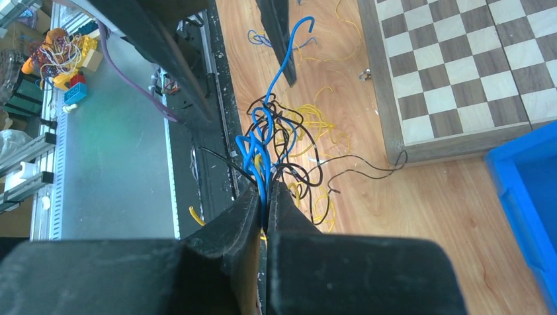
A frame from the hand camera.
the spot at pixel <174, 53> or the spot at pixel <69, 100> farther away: spot at pixel <69, 100>
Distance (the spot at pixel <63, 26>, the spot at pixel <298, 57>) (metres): 0.860
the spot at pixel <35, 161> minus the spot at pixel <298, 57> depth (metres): 0.290
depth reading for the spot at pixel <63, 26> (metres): 0.881
